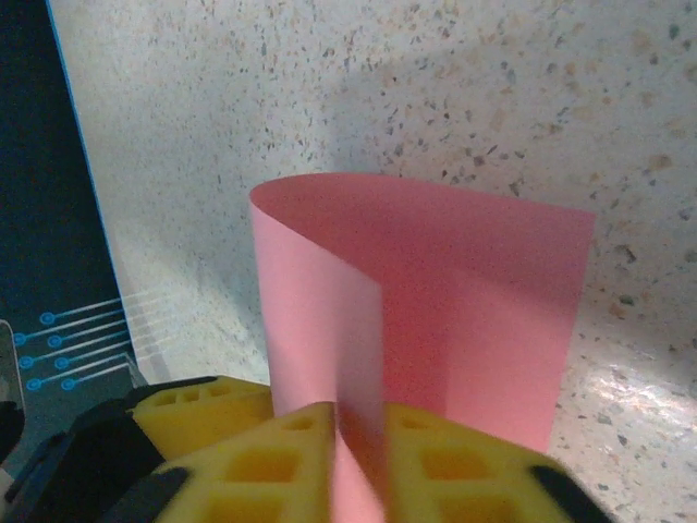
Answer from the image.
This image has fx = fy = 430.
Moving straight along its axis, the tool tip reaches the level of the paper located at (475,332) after 1.6 cm.
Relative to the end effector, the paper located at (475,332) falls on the right.
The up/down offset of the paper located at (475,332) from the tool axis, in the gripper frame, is 1.3 cm up.
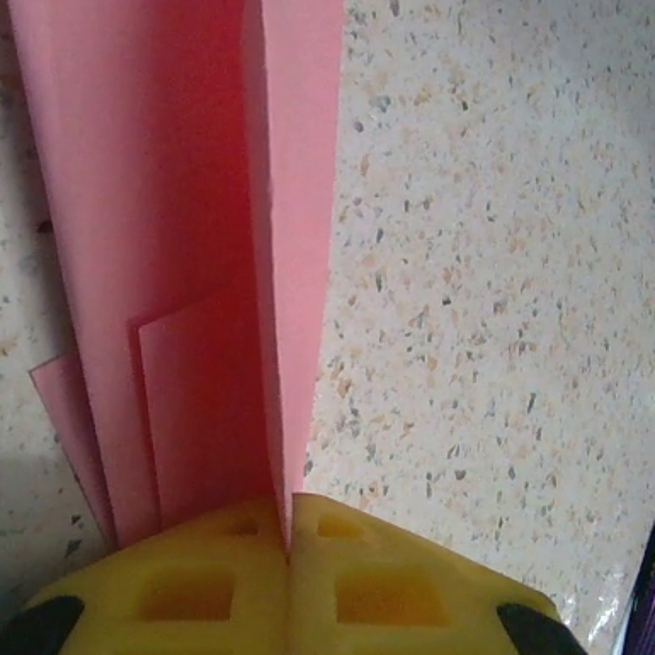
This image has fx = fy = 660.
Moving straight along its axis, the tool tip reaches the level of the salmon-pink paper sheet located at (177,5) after 2.1 cm.
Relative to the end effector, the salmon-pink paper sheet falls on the left.
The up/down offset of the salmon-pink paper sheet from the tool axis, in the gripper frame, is 6.7 cm up.
